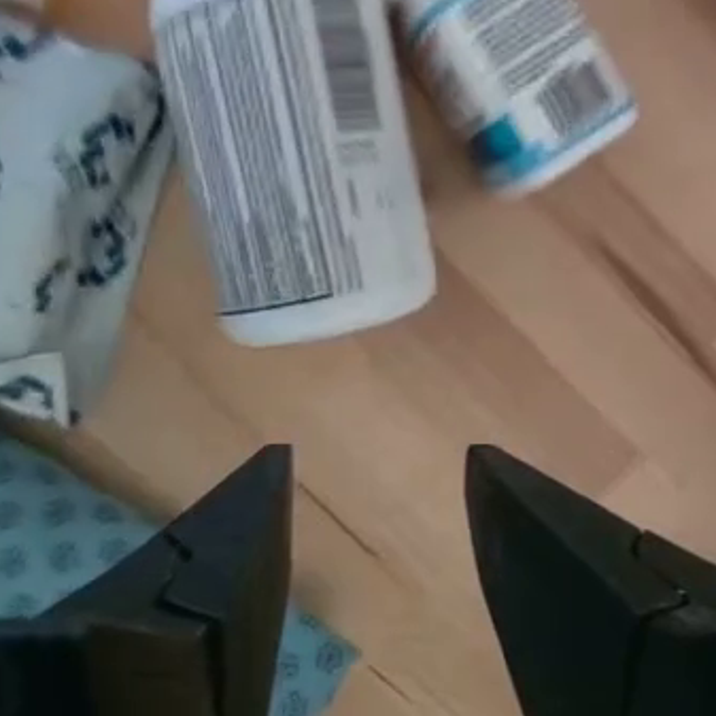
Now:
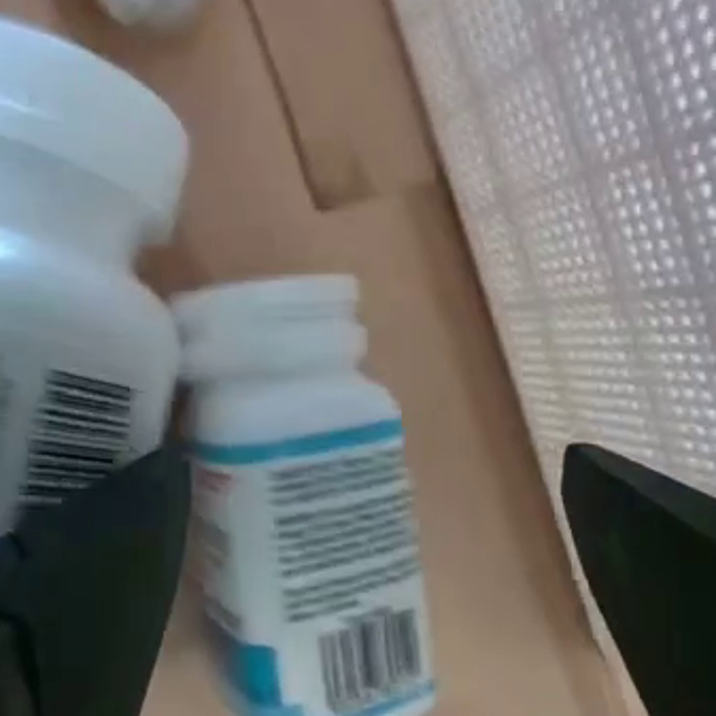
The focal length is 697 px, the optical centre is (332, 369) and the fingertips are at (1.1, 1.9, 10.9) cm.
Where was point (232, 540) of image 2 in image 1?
[455, 66]
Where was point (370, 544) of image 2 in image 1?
[545, 26]
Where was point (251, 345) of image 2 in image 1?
out of view
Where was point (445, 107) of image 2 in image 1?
out of view
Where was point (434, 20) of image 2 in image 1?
out of view
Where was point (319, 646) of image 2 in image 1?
[539, 102]
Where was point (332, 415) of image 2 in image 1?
out of view
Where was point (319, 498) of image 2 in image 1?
[497, 12]
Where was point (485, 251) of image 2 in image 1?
out of view
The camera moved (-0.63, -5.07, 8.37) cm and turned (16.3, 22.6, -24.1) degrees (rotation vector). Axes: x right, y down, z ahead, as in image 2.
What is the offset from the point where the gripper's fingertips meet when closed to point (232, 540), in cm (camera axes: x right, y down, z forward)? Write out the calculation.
In image 1: (455, 66)
Lens distortion: small
With the camera's turn undone = (455, 66) rotated by (-16.3, -22.6, 24.1) degrees = (249, 294)
Shift in y = 294 - 540 = -246 px
Pixels from centre = 294 - 369 = -75 px
Depth = (focal length * move down - pixels from centre * move ahead) / shift = (697 * (-5.07) - (-75) * 8.37) / (-246) = (-3533.79 - (-627.75)) / (-246) = -2906.04 / (-246) = 11.8 cm
Right of the camera = (x - centre x) * depth / focal length = (232 - 332) * 11.8 / 697 = -1.7 cm
Down from the camera = (y - centre y) * depth / focal length = (540 - 369) * 11.8 / 697 = 2.9 cm
From the fingertips = (right, down, depth) - fingertips = (-1.7, 2.9, 11.8) - (1.1, 1.9, 10.9) = (-2.8, 1.0, 0.9) cm
Between the fingers? maybe
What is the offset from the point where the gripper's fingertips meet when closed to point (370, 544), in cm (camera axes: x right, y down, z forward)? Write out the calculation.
In image 1: (545, 26)
Lens distortion: small
With the camera's turn undone = (545, 26) rotated by (-16.3, -22.6, 24.1) degrees = (330, 303)
Shift in y = 303 - 544 = -241 px
Pixels from centre = 303 - 369 = -66 px
Depth = (focal length * move down - pixels from centre * move ahead) / shift = (697 * (-5.07) - (-66) * 8.37) / (-241) = (-3533.79 - (-552.42)) / (-241) = -2981.37 / (-241) = 12.4 cm
Right of the camera = (x - centre x) * depth / focal length = (370 - 332) * 12.4 / 697 = 0.7 cm
Down from the camera = (y - centre y) * depth / focal length = (544 - 369) * 12.4 / 697 = 3.1 cm
From the fingertips = (right, down, depth) - fingertips = (0.7, 3.1, 12.4) - (1.1, 1.9, 10.9) = (-0.4, 1.2, 1.5) cm
Between the fingers? maybe
